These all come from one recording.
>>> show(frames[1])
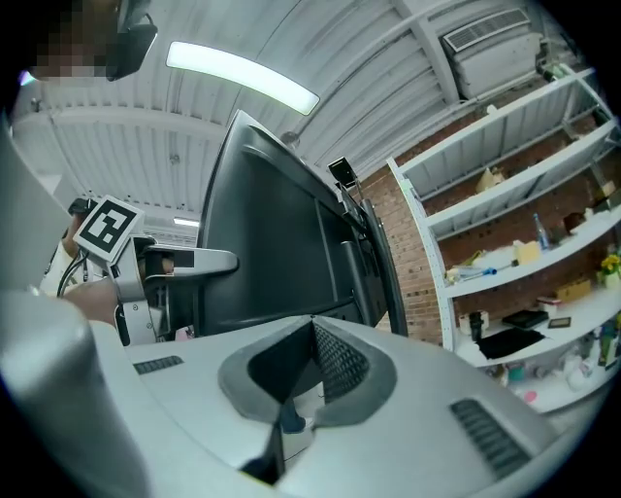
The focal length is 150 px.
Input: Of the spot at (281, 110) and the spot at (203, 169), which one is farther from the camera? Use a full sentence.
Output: Comparing the spot at (281, 110) and the spot at (203, 169), the more distant object is the spot at (203, 169).
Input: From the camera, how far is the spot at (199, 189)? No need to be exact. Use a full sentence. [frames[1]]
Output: Along the camera's viewing axis, the spot at (199, 189) is 2.0 m out.
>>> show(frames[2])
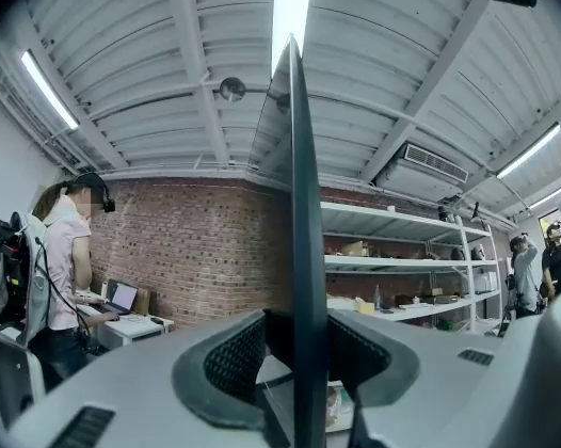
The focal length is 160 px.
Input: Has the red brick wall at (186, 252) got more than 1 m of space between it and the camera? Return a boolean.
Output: true
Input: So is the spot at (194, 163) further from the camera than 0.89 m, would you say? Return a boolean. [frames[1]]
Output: true
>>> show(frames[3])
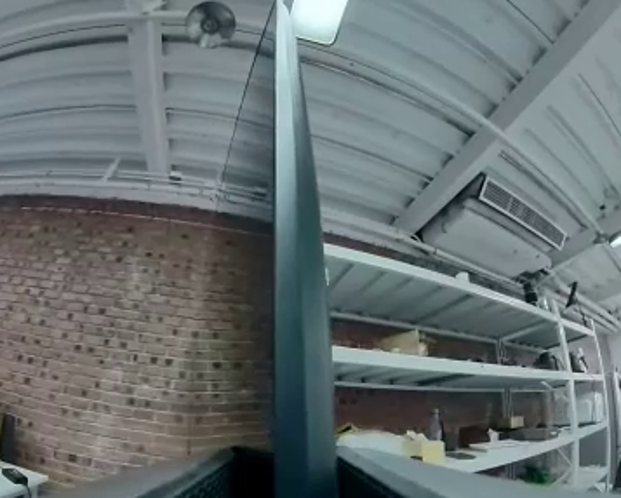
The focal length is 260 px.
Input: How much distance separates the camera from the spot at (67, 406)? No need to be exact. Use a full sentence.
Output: Seen from the camera, the spot at (67, 406) lies at a depth of 0.8 m.
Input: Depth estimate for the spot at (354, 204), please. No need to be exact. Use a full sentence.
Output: The range from the camera to the spot at (354, 204) is 2.3 m.
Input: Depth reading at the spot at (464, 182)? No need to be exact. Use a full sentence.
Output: The distance from the camera to the spot at (464, 182) is 1.8 m.
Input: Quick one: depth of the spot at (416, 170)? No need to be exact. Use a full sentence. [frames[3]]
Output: Along the camera's viewing axis, the spot at (416, 170) is 2.0 m out.
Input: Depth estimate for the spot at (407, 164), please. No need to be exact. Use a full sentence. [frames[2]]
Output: The image puts the spot at (407, 164) at a depth of 1.6 m.
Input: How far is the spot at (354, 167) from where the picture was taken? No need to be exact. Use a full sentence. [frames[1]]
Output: The camera is separated from the spot at (354, 167) by 2.1 m.
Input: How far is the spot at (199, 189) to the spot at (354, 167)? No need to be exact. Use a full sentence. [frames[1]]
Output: Taking depth into account, the spot at (199, 189) and the spot at (354, 167) are 2.5 m apart.
